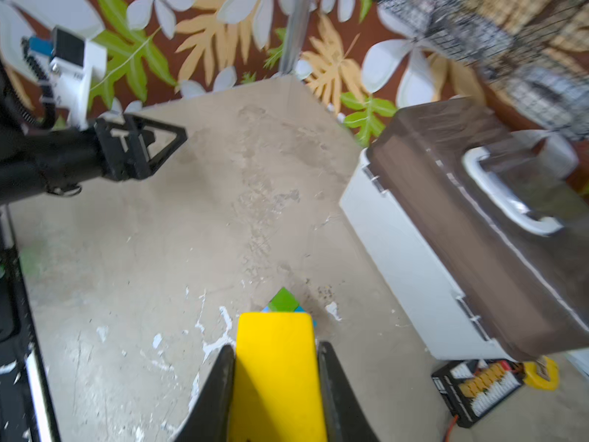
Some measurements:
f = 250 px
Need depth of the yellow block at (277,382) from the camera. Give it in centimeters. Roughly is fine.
8
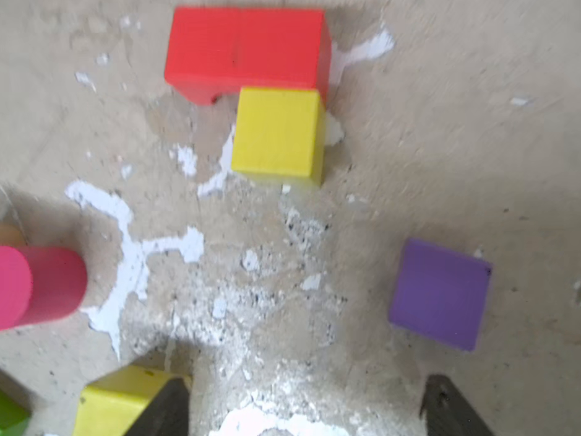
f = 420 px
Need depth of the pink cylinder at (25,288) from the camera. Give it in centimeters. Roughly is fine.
16
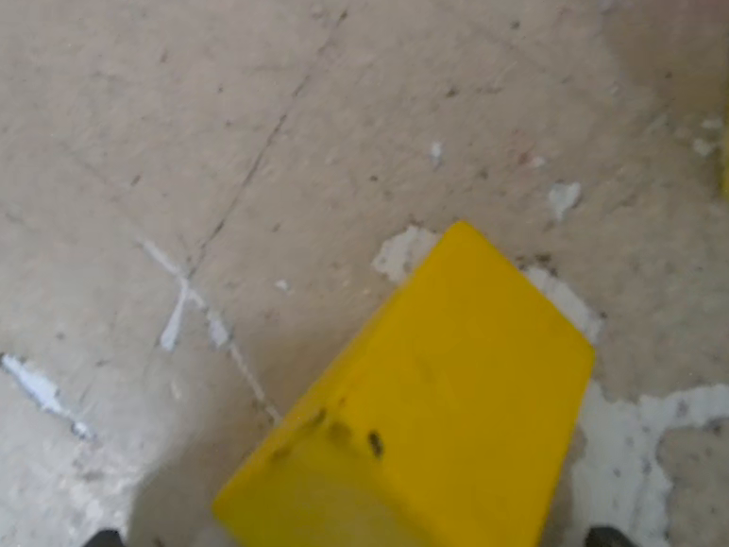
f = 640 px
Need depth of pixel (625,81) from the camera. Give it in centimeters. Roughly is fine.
10
